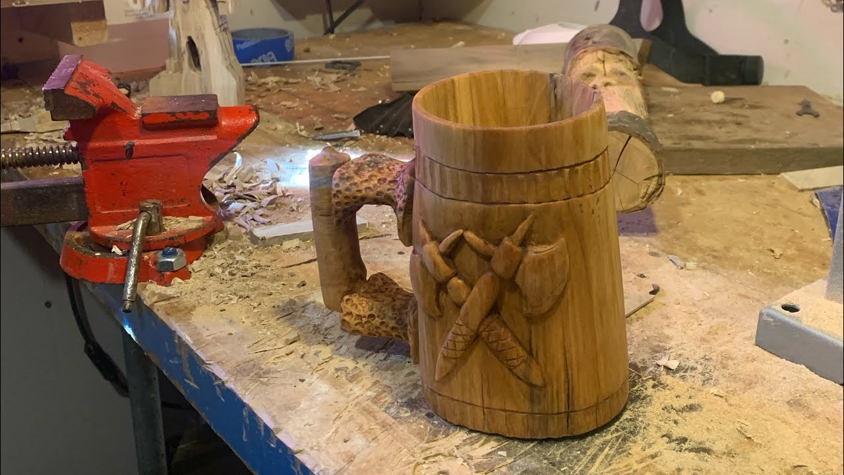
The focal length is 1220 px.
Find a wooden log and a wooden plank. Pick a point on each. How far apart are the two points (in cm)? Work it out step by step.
Wooden log: at (623, 111), depth ≈ 91.3 cm
Wooden plank: at (473, 62), depth ≈ 119.8 cm
Difference across the image ≈ 12.6 cm
Depth difference = 119.8 - 91.3 = 28.5 cm
Total distance = √(difference across the image² + depth difference²) = √(12.6² + 28.5²) = 31.2 cm
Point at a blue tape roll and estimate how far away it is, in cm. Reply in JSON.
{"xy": [264, 45], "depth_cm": 130.1}
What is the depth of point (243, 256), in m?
0.871
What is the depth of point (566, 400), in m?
0.682
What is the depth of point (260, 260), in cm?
86.8
